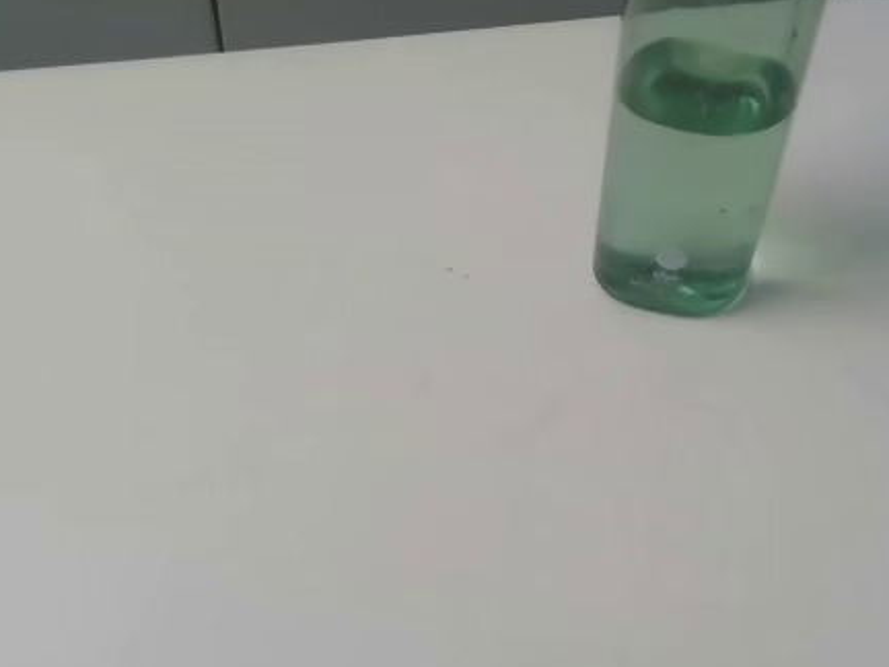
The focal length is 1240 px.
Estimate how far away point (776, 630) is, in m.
0.435
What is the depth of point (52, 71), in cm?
64.8
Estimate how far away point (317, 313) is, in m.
0.538
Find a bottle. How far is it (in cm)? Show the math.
Position in the image: (696, 147)
Opposite edges: (611, 112), (783, 150)
Apparent size = sqrt((783 - 611)^2 + (150 - 112)^2) = 176 px
Physical size: about 6.6 cm
Distance from the camera = focal length * physical size / apparent size = 1240 * 6.6 / 176 = 46.5 cm
